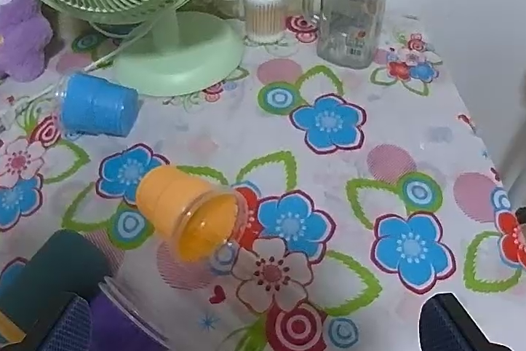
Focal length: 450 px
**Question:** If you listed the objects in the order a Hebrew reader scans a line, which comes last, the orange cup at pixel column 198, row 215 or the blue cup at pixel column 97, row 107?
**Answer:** The blue cup

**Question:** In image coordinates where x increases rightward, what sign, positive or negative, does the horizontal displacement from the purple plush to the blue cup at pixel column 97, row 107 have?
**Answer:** Positive

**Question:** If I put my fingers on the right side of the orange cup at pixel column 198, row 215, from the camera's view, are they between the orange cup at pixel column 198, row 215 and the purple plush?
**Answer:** No

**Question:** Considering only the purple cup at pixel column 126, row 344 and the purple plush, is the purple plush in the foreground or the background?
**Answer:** The background

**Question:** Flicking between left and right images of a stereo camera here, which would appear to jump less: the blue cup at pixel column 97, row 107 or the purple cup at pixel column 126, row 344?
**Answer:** The blue cup

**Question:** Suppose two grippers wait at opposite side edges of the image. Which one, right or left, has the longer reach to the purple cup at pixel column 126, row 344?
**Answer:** Right

